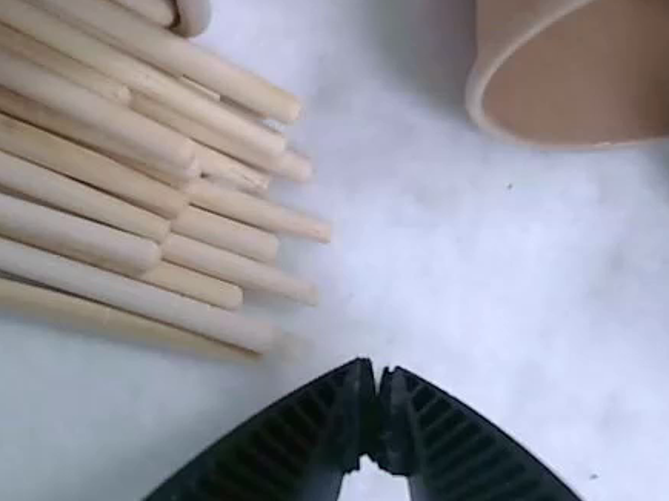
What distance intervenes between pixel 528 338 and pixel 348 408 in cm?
6.1

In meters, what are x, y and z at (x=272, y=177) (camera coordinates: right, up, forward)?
(-0.013, 0.016, 0.153)

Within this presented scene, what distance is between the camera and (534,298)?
16.2 cm

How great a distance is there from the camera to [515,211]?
163 mm

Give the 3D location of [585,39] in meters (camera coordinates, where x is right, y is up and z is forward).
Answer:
(0.060, 0.051, 0.163)

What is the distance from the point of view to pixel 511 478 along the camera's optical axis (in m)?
0.10

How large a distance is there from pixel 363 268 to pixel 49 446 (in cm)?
7.2

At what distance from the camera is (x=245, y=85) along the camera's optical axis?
0.478 feet

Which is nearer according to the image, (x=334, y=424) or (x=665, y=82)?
(x=334, y=424)

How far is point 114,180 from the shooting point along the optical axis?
14.2 cm

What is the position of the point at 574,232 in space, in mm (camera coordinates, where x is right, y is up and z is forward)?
(59, 4, 165)

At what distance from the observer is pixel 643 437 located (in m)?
0.16

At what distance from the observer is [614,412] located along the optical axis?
0.535 feet

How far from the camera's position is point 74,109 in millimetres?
138

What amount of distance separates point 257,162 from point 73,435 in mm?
66

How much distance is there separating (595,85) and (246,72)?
0.08m

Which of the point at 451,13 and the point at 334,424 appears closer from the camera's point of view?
the point at 334,424

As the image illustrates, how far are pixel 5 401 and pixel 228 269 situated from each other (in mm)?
49

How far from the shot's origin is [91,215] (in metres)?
0.14

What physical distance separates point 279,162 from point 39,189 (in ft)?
0.15
